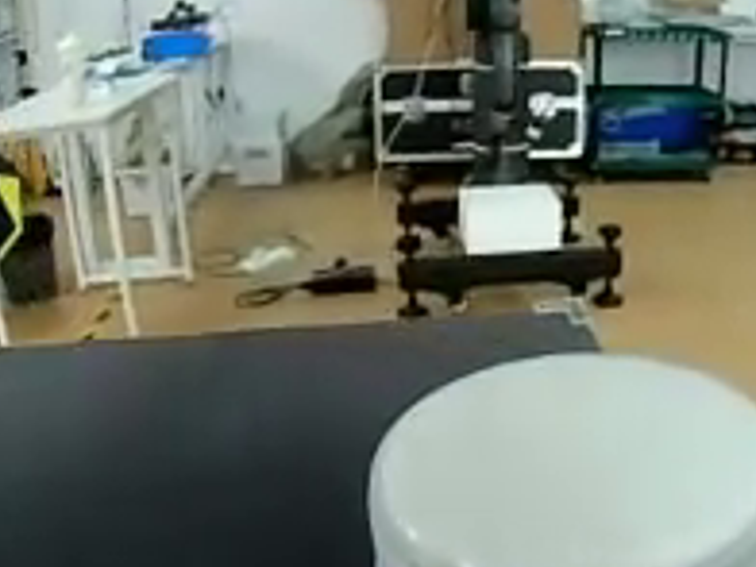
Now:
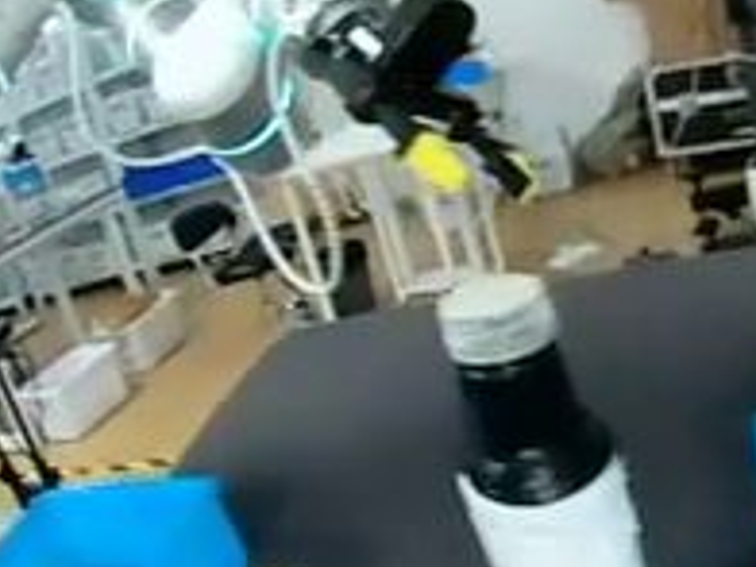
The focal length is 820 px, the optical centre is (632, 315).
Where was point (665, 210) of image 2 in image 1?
[372, 218]
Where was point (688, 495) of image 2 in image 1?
out of view
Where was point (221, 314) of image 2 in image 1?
out of view
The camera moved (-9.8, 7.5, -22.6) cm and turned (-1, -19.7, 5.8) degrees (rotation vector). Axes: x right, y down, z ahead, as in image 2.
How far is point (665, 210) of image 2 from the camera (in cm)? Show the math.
Same point in image 1: (372, 218)
Lens distortion: too large to triangulate
Depth ≈ 359.3 cm
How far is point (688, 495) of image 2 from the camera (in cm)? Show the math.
Same point in image 1: out of view, so can't triangulate
Depth ≈ 48.7 cm
